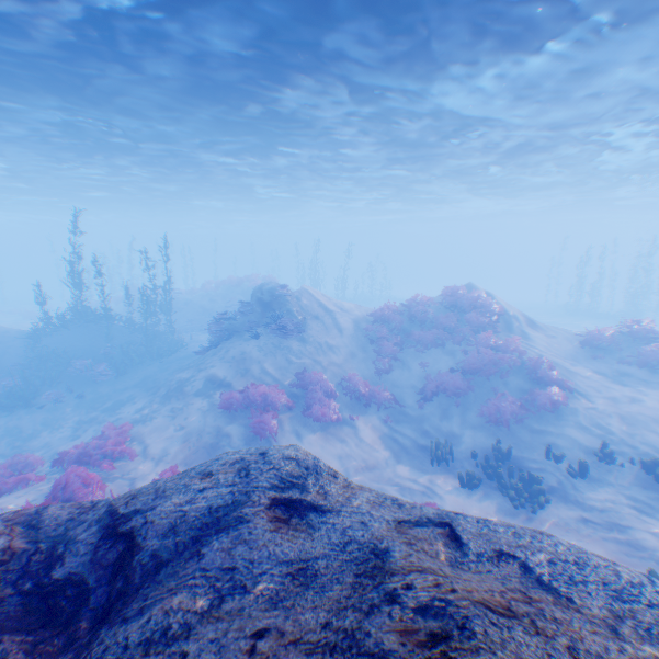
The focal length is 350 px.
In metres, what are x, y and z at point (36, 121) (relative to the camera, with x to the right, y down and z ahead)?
(-14.43, -10.23, 17.18)

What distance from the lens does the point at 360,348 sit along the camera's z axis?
17.3 meters

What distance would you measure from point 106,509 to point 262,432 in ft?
25.0

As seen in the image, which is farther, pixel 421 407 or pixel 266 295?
pixel 266 295

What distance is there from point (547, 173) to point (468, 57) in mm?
21708

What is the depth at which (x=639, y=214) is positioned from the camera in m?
57.8

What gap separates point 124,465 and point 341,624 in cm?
1041

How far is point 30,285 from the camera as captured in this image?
77.3m

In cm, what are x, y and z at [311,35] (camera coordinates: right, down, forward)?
(-55, -889, 1082)

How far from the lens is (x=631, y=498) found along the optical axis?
9.86 m

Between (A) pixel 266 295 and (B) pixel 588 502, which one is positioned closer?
(B) pixel 588 502

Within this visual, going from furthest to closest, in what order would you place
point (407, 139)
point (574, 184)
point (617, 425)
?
point (574, 184) → point (407, 139) → point (617, 425)

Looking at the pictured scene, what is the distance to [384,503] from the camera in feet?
15.0

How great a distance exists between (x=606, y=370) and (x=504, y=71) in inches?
504

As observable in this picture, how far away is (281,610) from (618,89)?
20605mm

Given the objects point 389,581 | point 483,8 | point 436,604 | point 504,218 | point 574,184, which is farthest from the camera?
point 504,218

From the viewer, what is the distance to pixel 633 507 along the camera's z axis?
31.3 feet

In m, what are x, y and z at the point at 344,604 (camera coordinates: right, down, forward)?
(0.13, 2.39, 3.00)

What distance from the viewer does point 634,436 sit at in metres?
11.7

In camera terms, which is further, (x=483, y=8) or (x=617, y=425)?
(x=617, y=425)

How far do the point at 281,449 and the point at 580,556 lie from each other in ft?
12.4

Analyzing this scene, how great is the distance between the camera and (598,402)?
13422mm

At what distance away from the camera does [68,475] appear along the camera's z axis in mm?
8283
